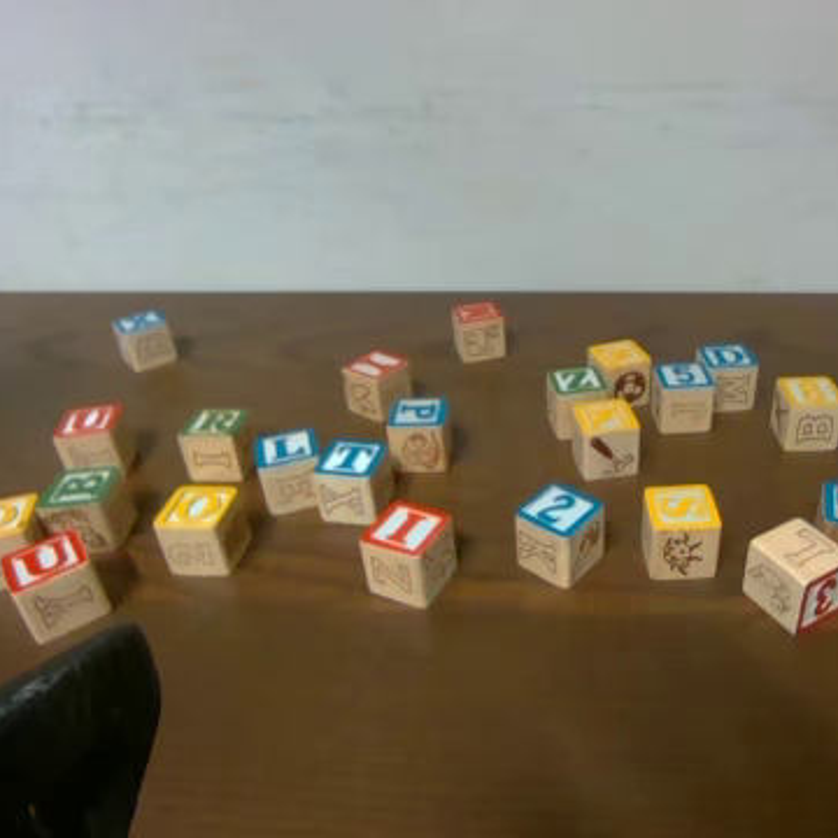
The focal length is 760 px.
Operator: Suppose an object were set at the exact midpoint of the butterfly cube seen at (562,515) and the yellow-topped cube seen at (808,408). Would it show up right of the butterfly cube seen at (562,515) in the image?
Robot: Yes
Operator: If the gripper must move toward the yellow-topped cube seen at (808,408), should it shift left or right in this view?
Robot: Right
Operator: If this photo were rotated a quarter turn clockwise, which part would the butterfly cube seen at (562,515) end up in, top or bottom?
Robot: Bottom
